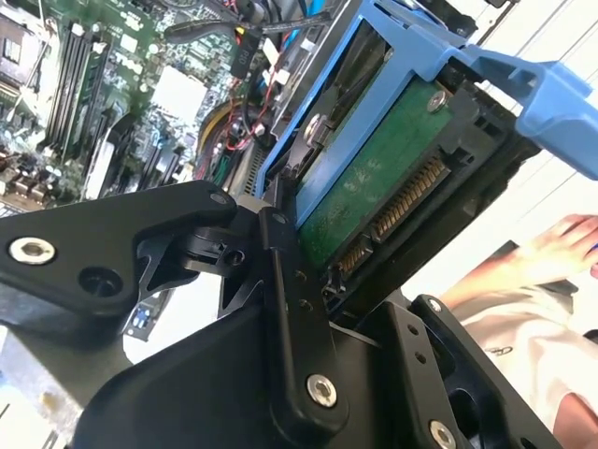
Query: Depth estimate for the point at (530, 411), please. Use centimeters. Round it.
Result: 9cm
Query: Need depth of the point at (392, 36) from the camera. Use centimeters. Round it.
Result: 12cm
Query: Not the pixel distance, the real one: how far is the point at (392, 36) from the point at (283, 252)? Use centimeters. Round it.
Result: 8cm
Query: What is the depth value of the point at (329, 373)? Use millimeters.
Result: 69mm
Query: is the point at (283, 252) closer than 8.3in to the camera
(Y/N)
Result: Y
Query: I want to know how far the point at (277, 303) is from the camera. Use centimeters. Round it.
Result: 8cm
